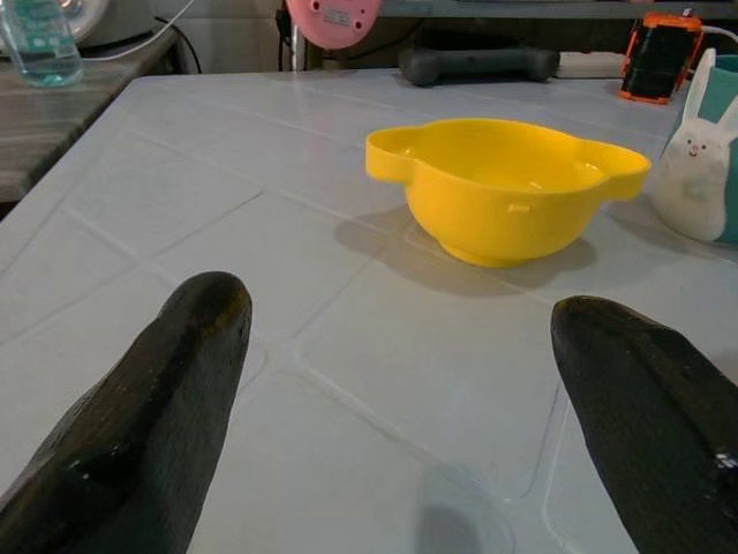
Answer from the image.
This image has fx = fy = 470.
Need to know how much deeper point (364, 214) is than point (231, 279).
roughly 21.2 centimetres

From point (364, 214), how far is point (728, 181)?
roughly 20.8 centimetres

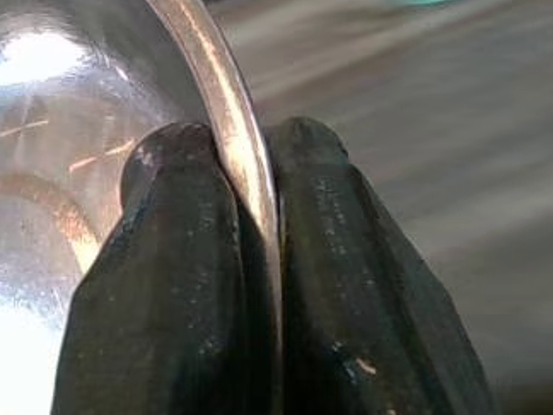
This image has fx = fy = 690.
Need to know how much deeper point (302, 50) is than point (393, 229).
roughly 30.4 centimetres

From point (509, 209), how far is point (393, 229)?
roughly 16.7 centimetres

